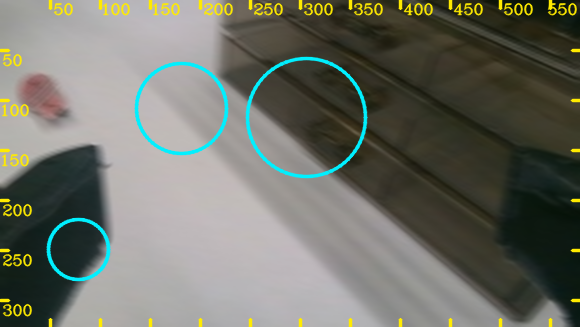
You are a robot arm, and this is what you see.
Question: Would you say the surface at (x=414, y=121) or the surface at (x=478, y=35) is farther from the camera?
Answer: surface at (x=414, y=121)

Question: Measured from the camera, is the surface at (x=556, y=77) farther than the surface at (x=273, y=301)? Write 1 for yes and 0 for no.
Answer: 0

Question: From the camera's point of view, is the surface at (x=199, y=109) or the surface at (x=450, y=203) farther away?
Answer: surface at (x=199, y=109)

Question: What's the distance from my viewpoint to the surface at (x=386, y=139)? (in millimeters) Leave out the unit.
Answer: 213

